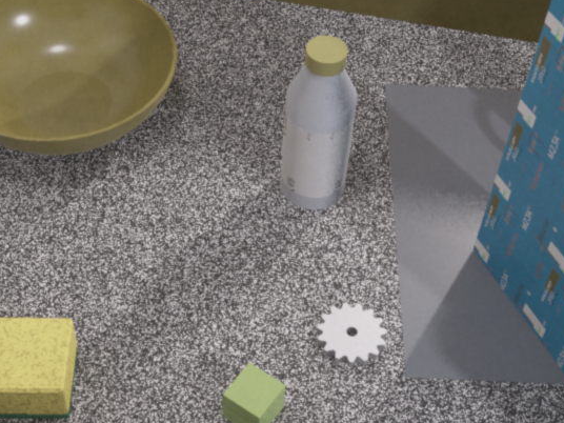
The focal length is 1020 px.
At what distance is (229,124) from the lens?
0.884m

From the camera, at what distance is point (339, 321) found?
0.749m

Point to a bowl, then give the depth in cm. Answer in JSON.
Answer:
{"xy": [57, 65], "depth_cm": 91.3}

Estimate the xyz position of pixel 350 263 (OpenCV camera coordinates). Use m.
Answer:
(0.054, 0.041, 0.794)

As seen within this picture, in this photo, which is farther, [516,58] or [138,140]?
[516,58]

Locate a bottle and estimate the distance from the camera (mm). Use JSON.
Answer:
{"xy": [318, 126], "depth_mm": 753}

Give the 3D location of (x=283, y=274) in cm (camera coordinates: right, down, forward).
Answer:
(0.1, 4.8, 78.4)

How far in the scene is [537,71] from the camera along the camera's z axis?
654mm

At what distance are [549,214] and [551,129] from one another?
0.064 metres

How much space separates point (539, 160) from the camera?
683mm

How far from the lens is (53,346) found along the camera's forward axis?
27.04 inches

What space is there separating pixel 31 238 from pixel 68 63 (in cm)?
19.7

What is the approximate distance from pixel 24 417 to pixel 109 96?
0.316 m

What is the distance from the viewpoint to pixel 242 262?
78.9 centimetres

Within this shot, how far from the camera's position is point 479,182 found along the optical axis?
0.854 m

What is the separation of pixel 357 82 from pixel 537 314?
0.944 feet

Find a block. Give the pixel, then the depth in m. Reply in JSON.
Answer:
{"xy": [254, 400], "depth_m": 0.679}

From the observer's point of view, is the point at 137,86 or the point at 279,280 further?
the point at 137,86

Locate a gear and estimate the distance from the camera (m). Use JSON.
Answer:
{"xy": [347, 344], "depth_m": 0.737}

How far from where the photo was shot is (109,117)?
87.6 centimetres
